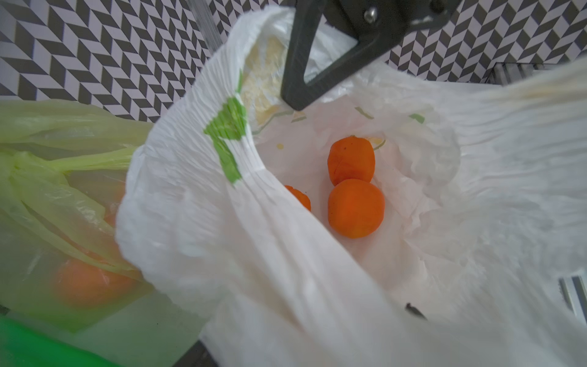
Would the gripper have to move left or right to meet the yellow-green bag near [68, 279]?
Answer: Left
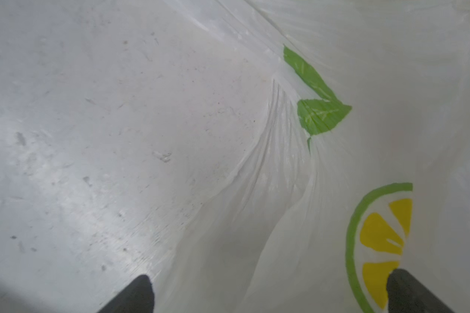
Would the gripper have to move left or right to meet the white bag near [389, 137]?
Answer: Right
